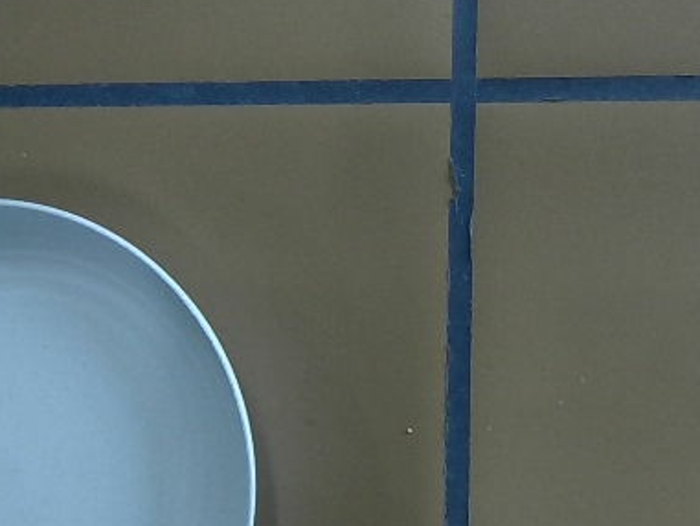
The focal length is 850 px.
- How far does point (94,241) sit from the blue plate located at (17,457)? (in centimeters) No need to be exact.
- approx. 10 cm
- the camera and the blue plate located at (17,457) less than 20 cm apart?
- no
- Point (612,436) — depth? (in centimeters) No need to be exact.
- approx. 34 cm
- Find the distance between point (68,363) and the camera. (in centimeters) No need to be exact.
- approx. 38 cm
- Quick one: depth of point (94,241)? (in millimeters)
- approx. 363 mm
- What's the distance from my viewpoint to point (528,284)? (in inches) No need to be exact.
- approx. 14 in
